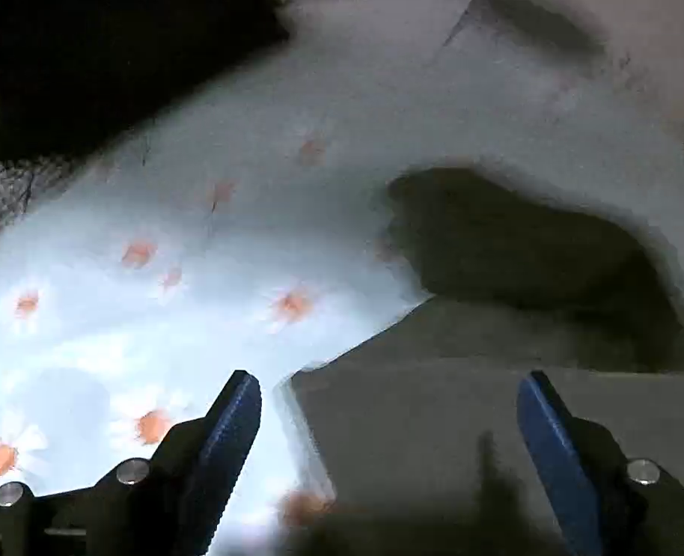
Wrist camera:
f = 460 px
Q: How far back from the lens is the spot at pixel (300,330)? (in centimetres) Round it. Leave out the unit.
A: 31
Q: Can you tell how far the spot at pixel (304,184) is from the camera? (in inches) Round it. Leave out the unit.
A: 16
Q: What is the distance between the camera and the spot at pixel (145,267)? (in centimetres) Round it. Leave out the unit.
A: 33
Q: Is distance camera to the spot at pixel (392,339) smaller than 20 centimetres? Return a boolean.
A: false
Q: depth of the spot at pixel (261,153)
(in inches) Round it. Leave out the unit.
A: 16
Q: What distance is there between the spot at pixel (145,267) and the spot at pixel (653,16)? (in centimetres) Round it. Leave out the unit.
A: 112
